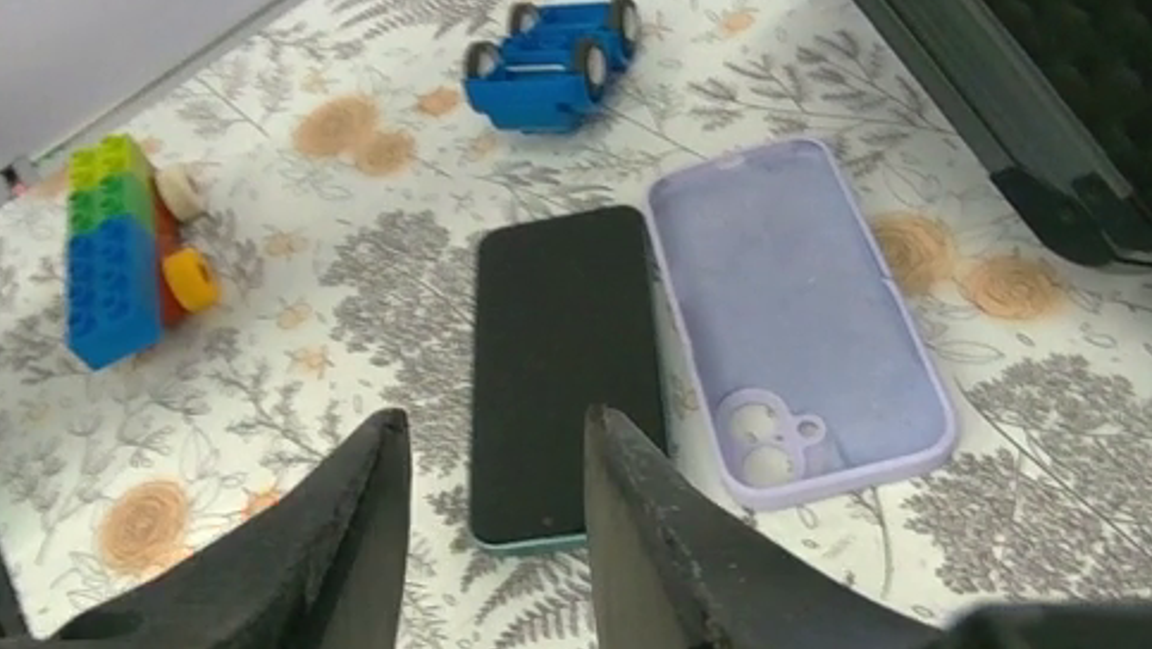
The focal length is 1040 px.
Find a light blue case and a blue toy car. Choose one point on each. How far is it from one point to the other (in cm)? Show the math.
Light blue case: at (821, 392), depth: about 34.3 cm
Blue toy car: at (535, 79), depth: about 42.9 cm
Offset across the image: about 15.4 cm
Depth offset = 42.9 - 34.3 = 8.6 cm
Total distance = sqrt(offset across the image^2 + depth offset^2) = sqrt(15.4^2 + 8.6^2) = 17.6 cm
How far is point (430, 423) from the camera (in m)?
0.39
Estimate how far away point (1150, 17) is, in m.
0.31
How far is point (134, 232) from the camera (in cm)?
44.5
